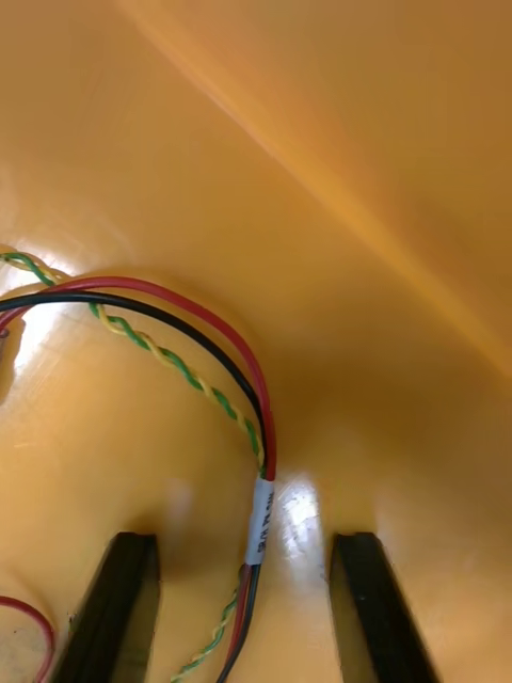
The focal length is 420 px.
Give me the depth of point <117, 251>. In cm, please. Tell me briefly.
7.8 cm.
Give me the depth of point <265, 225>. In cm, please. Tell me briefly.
7.5 cm.
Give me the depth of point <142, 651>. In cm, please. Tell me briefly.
8.7 cm.
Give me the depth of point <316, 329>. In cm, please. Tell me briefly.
8.1 cm.
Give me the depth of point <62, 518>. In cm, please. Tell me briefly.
9.9 cm.
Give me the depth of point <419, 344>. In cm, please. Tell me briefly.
8.2 cm.
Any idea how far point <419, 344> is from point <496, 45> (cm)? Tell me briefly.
Just about 5.0 cm.
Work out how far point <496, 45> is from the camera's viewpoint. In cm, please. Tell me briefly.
6.6 cm.
